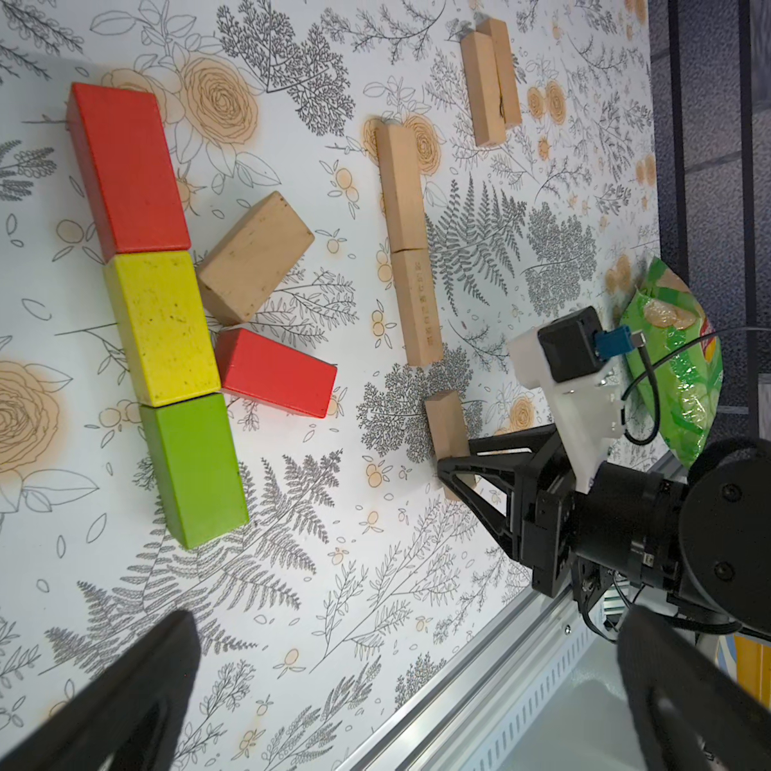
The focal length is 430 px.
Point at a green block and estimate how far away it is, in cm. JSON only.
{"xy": [187, 432], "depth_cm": 18.9}
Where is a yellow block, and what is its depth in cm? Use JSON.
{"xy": [153, 287], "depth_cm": 18.0}
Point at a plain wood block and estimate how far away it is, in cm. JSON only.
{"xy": [269, 239], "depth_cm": 21.3}
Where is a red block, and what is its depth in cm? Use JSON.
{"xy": [115, 121], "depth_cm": 17.0}
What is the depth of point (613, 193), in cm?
53.8
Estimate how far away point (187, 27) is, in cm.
21.4
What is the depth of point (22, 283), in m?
0.174
